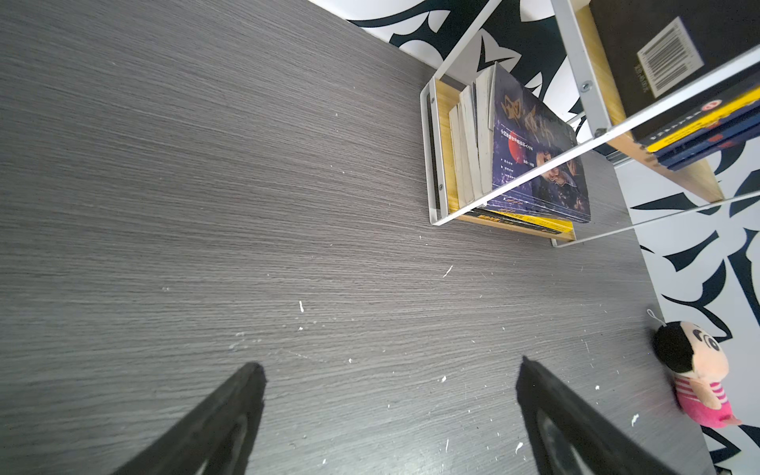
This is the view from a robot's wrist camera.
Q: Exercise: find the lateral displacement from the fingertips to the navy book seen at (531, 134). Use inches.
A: 7 in to the right
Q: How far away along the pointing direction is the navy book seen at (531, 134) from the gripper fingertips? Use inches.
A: 12 in
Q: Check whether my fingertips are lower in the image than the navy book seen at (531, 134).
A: yes
